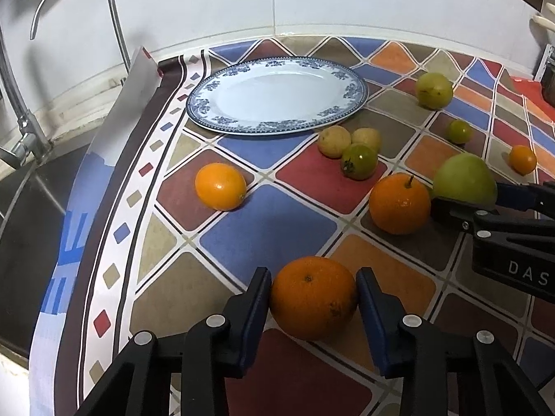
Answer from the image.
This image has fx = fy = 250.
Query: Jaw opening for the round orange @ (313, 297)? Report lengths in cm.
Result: roughly 4 centimeters
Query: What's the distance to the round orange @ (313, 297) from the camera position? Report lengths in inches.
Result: roughly 4 inches
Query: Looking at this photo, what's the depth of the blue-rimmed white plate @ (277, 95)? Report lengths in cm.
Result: roughly 28 centimeters
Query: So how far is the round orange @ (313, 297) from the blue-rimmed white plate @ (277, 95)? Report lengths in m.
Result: roughly 0.25 meters
